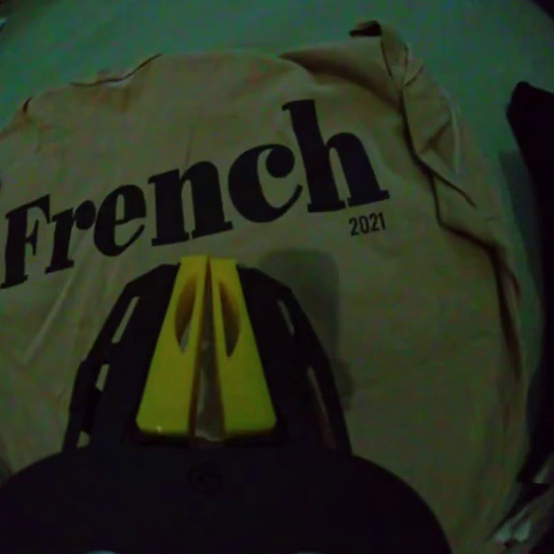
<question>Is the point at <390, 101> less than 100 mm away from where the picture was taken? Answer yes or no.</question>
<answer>No</answer>
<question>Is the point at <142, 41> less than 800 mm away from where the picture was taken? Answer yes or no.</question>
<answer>Yes</answer>
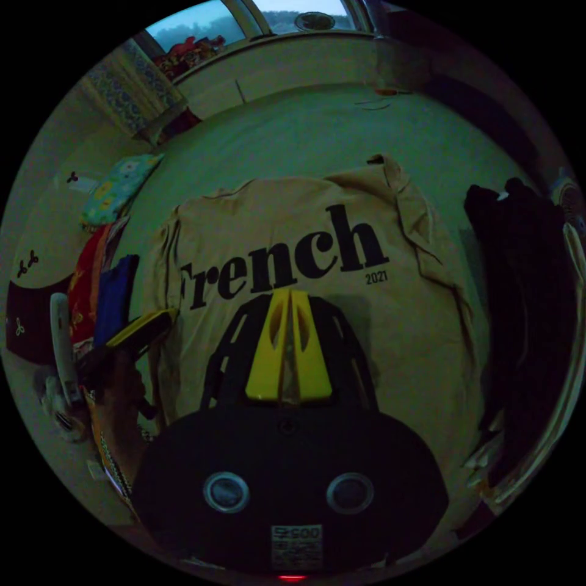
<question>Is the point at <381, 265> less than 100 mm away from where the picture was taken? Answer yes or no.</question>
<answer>No</answer>
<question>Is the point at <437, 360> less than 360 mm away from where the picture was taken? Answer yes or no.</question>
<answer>Yes</answer>
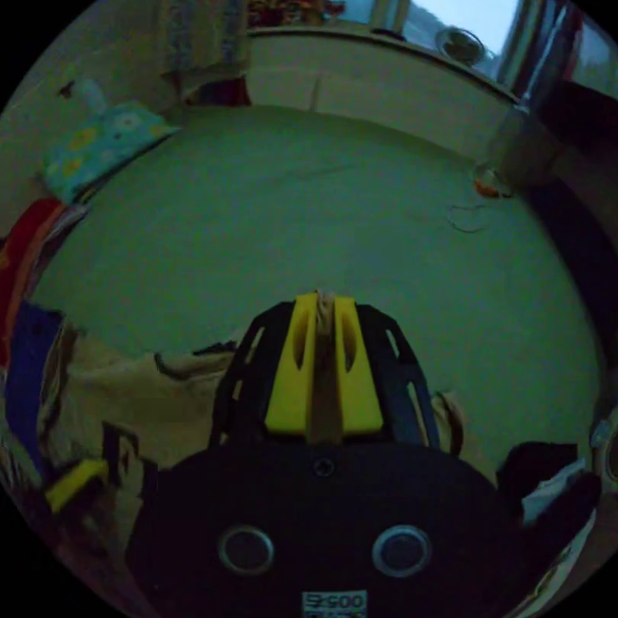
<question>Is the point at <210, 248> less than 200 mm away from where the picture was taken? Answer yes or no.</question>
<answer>No</answer>
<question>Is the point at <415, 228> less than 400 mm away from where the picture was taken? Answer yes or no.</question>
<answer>No</answer>
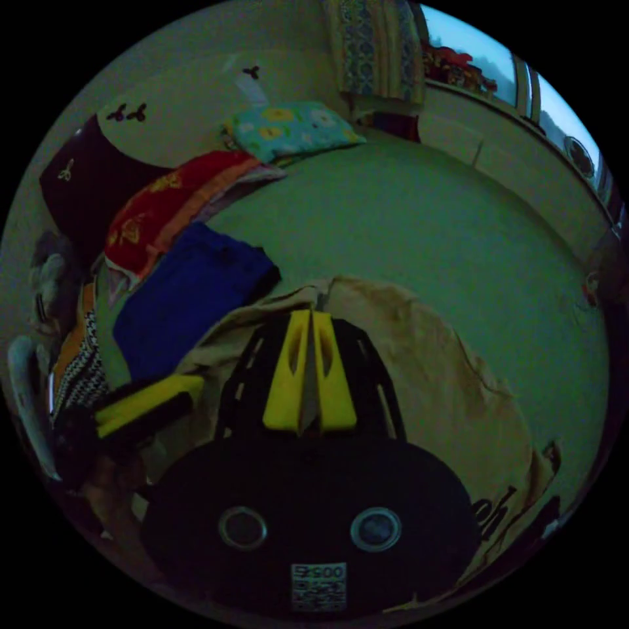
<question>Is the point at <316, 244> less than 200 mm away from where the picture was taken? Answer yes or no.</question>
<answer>No</answer>
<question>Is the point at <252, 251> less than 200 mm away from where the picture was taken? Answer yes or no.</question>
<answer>No</answer>
